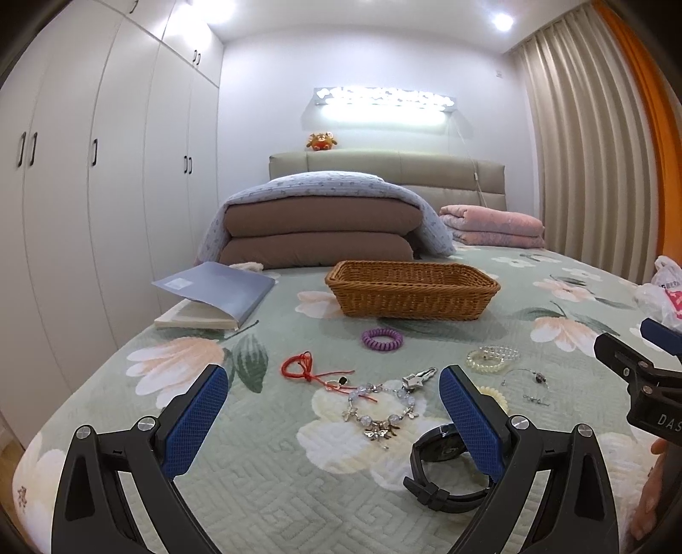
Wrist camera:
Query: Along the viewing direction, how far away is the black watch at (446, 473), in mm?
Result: 149
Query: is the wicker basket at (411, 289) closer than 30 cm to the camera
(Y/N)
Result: N
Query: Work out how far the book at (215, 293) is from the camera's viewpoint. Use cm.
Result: 44.3
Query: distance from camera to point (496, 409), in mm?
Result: 70
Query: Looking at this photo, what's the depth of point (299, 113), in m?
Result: 1.767
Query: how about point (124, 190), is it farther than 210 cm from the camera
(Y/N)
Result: N
